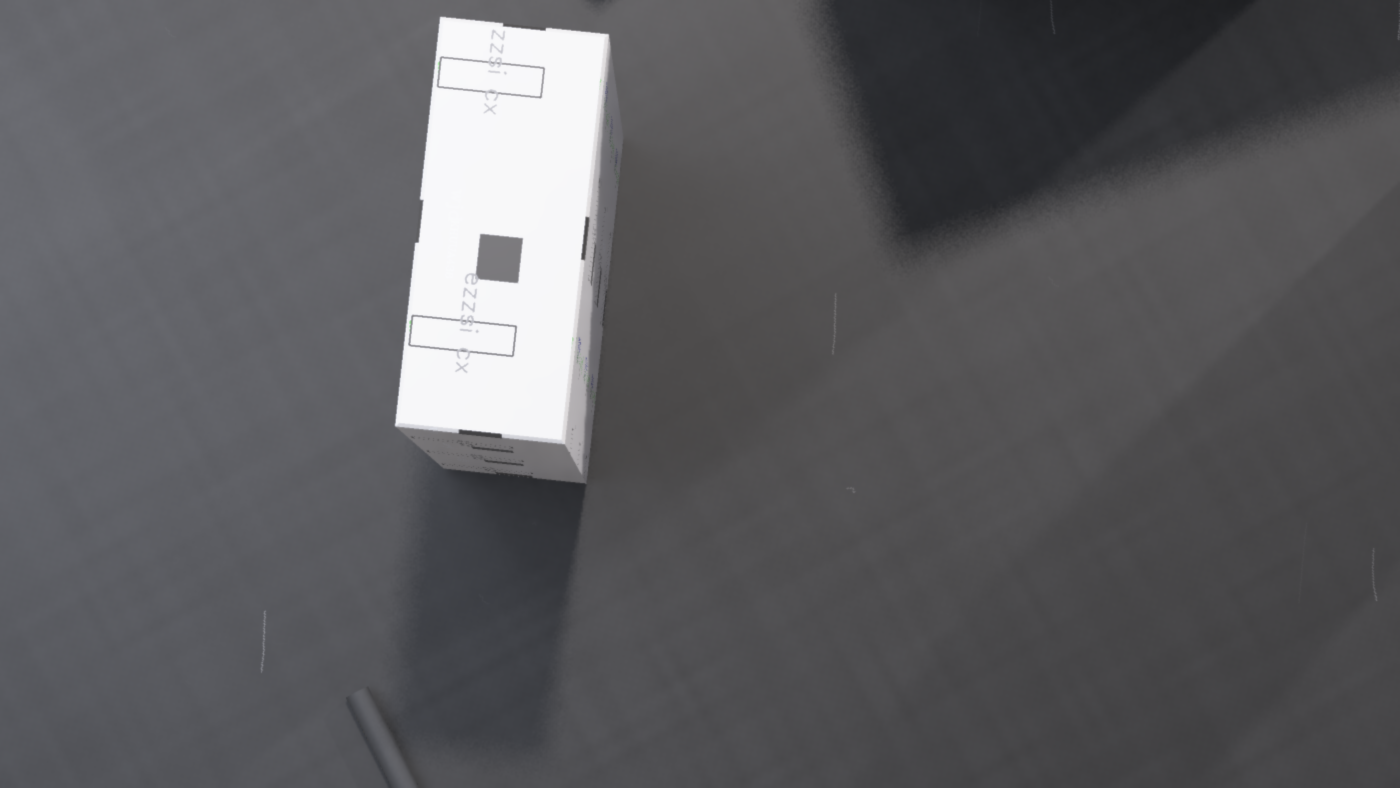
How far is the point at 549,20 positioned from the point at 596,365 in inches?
3.58

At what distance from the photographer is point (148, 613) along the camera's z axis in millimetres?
1064

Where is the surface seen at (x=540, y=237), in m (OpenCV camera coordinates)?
(-0.033, -0.033, 0.900)

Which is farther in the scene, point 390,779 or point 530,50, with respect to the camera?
point 390,779

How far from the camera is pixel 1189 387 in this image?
1.068 m

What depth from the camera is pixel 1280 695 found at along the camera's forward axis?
1063 millimetres

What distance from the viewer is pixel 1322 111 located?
1073mm

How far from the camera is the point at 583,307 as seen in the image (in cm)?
92.3

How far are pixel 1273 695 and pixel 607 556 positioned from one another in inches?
6.61

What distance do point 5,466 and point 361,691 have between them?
10.5 centimetres

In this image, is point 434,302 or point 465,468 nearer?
point 434,302

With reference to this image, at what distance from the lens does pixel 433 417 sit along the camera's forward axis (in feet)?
2.945

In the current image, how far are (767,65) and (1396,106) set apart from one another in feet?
0.515

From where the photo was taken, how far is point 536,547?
1.066m

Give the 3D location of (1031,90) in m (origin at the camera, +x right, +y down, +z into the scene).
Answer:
(0.083, -0.076, 1.073)

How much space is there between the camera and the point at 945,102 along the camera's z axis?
1073 mm

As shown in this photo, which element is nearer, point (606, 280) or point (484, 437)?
point (484, 437)
